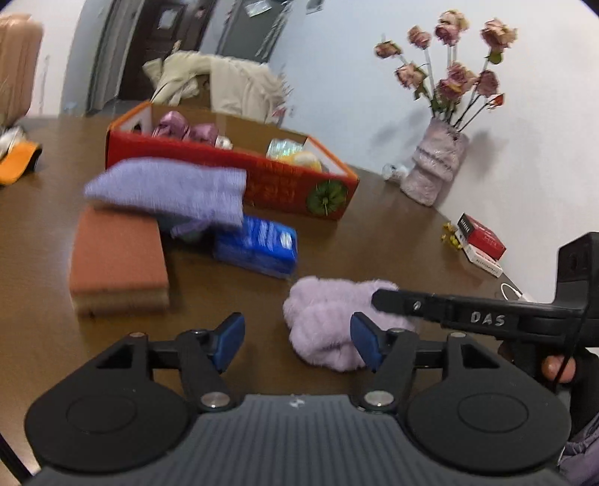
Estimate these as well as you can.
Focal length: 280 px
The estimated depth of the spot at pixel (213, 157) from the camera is 28.7 cm.
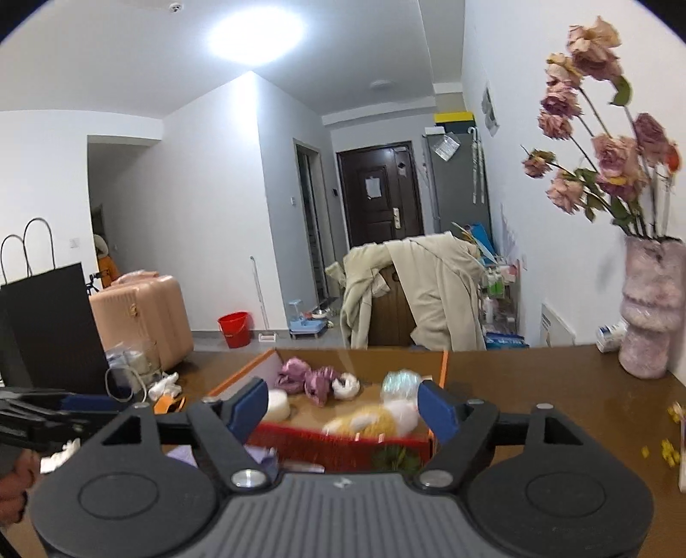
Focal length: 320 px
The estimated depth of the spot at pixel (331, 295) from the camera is 429.2 cm.
